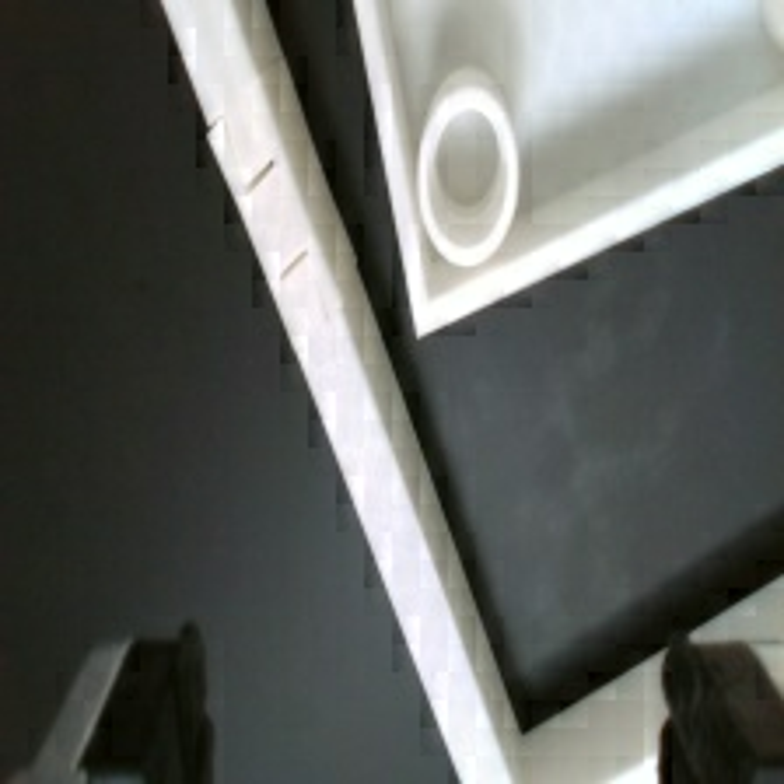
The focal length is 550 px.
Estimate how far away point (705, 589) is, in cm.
23.5
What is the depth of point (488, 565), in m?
0.243
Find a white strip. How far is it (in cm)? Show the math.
Location: (351, 404)
Edges: (316, 399), (392, 372)
Apparent span = √((392 - 316)² + (399 - 372)²) = 81 px
Actual span ≈ 3.2 cm
Depth = focal length × actual span / apparent span = 550 × 3.2 / 81 = 21.7 cm
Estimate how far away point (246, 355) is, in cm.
23.2
